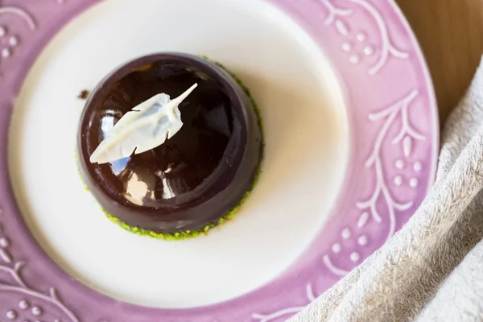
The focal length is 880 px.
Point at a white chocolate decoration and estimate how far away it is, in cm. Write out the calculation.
Location: (142, 128)
Endpoints: (91, 162), (197, 85)
Apparent size = sqrt((197 - 91)^2 + (162 - 85)^2) = 131 px
True size: about 5.1 cm
Distance from the camera = focal length * true size / apparent size = 880 * 5.1 / 131 = 34.3 cm
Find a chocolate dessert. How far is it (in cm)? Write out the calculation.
Location: (183, 154)
Endpoints: (141, 233), (204, 59)
Apparent size = sqrt((204 - 141)^2 + (233 - 59)^2) = 185 px
True size: about 7.8 cm
Distance from the camera = focal length * true size / apparent size = 880 * 7.8 / 185 = 37.1 cm
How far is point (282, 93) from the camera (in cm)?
40.7
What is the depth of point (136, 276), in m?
0.40
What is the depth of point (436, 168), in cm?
38.3
